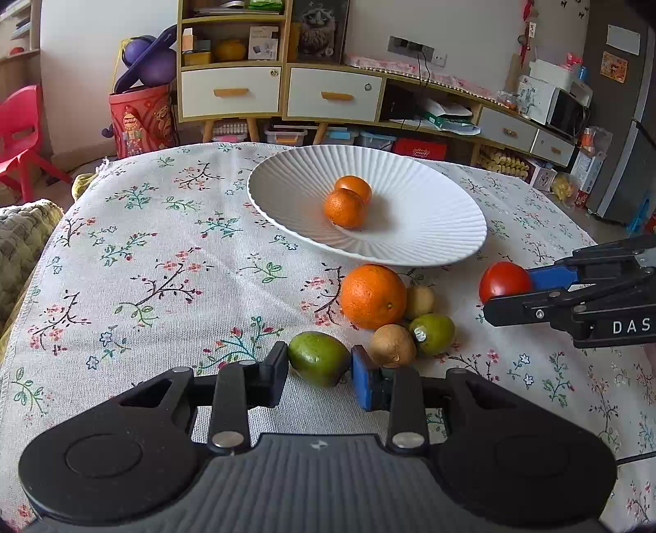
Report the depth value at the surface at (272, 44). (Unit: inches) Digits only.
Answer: 35.4
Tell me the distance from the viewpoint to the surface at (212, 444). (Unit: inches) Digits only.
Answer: 2.3
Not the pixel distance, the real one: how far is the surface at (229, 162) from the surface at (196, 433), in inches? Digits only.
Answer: 11.9
